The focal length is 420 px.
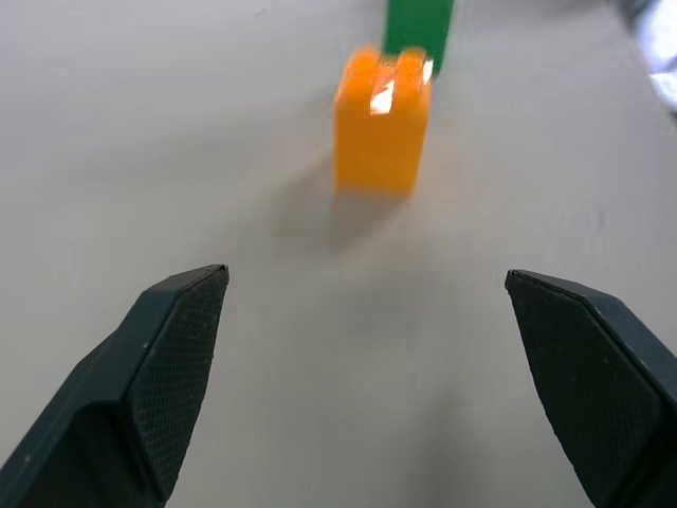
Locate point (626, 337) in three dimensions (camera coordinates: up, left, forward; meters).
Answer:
(-0.013, -0.046, 0.065)

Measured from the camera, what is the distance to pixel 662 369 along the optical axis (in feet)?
0.196

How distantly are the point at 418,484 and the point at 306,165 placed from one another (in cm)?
12.8

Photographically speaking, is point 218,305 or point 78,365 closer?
point 78,365

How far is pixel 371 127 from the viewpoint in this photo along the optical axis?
0.147 m

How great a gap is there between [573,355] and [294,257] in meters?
0.093

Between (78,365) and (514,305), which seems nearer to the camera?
(78,365)

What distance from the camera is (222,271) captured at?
0.320 ft

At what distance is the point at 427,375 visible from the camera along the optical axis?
0.351 ft

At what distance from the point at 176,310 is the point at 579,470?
75 millimetres

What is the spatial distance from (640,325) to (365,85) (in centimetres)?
11.1

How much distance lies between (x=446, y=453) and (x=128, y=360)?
6.9 cm

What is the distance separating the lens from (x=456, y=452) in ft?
0.300

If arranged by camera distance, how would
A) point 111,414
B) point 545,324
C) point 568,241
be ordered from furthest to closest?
point 568,241
point 545,324
point 111,414

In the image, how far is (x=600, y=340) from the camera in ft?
0.222

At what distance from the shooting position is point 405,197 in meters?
0.161

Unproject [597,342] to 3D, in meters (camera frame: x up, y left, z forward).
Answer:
(-0.014, -0.043, 0.068)

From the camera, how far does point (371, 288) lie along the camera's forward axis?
13.3cm

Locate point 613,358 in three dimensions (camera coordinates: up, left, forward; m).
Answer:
(-0.016, -0.043, 0.065)

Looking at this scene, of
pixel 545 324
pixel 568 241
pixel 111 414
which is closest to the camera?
pixel 111 414

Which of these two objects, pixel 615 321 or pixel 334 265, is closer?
pixel 615 321

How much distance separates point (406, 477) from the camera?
8.9 centimetres

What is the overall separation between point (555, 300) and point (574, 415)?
2.1 cm
